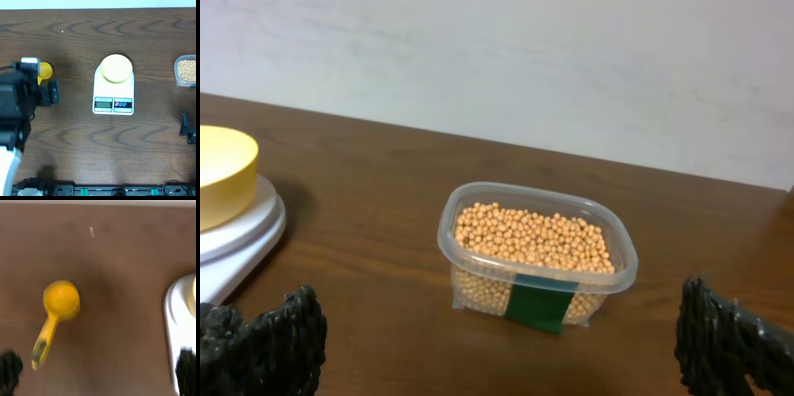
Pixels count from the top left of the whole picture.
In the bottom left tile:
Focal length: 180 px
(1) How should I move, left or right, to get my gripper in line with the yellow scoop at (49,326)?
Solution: left
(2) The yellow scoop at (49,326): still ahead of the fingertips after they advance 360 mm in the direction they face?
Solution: no
